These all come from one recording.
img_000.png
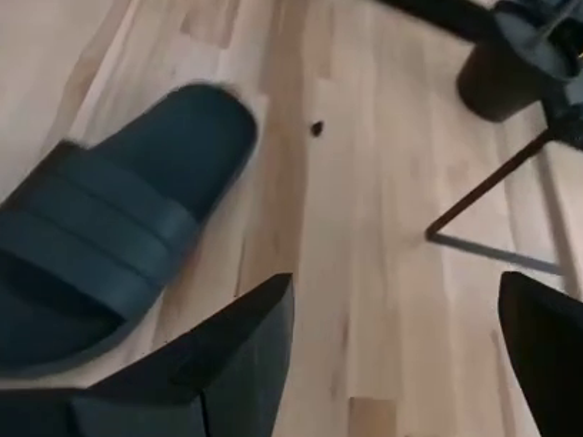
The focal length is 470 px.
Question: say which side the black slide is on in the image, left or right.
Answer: Left

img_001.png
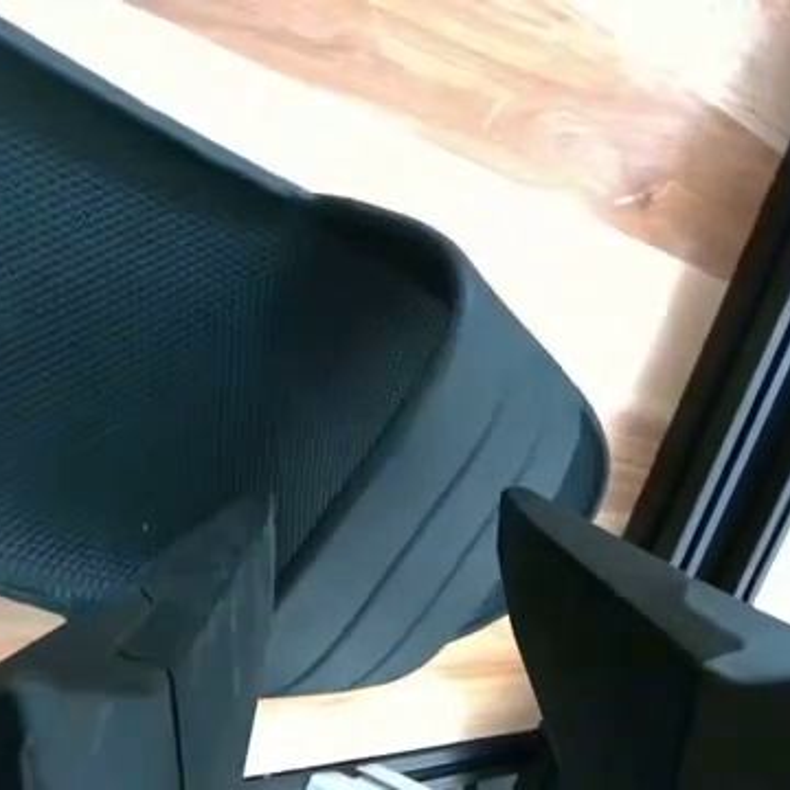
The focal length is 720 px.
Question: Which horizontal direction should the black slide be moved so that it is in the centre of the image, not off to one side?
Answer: Right

